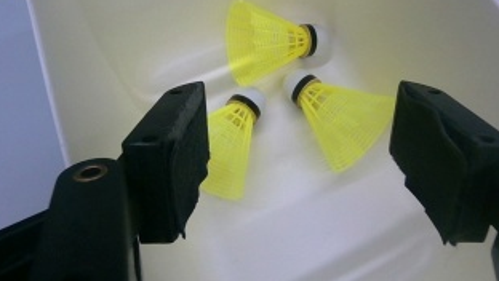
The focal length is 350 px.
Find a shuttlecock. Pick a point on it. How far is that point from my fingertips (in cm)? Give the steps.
Where the fingertips would meet: at (291, 106), depth: about 10.8 cm
Shuttlecock: at (232, 120), depth: about 23.8 cm
Forward = object depth - fingertip depth = 23.8 - 10.8 = 13.0 cm
Right of the fingertips: about -3.5 cm
Down from the fingertips: about 0.4 cm
Distance = sqrt(forward^2 + right^2 + down^2) = sqrt(13.0^2 + (-3.5)^2 + 0.4^2) = 13.5 cm
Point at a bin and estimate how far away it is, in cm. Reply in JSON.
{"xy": [325, 245], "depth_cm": 25.1}
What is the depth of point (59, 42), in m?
0.152
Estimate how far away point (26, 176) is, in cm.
25.9
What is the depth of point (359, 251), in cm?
25.1
